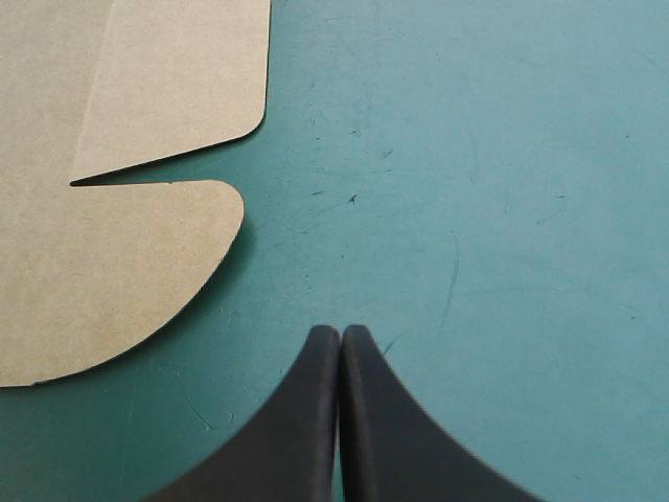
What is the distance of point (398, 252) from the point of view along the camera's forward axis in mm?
246

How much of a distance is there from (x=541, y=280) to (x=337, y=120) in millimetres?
133

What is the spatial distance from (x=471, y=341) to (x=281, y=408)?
15.9 centimetres

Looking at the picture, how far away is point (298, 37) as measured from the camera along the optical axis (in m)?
0.31

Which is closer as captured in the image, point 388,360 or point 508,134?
point 388,360

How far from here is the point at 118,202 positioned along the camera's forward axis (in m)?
0.27

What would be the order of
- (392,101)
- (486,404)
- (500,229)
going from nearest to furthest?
(486,404)
(500,229)
(392,101)

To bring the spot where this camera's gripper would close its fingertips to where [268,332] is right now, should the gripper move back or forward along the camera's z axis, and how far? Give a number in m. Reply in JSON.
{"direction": "forward", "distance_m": 0.109}

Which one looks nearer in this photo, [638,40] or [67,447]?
[67,447]

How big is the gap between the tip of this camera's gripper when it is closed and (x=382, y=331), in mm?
109

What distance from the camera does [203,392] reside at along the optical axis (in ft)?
0.72

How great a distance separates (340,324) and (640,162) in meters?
0.17

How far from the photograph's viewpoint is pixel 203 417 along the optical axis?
0.22m

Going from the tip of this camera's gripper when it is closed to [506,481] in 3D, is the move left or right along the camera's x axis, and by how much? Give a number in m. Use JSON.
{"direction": "right", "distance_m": 0.020}

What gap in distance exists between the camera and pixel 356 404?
0.282ft

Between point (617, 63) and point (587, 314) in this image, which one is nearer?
point (587, 314)

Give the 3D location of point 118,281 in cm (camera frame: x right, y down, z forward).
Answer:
(-10.1, 2.6, 24.5)

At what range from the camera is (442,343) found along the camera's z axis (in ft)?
0.74

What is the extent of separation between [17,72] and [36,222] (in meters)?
0.11

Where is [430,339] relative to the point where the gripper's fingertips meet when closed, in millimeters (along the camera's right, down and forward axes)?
(41, 17, 104)

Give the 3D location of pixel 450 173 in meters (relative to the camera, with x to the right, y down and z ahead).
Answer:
(0.060, -0.027, 0.264)

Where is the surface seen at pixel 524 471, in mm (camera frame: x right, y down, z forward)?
(74, 94, 201)

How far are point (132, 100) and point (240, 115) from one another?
0.06 m

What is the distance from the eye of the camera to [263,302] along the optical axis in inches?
9.36

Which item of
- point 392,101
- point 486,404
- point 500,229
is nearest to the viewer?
point 486,404

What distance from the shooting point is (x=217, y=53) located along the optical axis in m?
0.31

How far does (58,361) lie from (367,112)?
193 mm
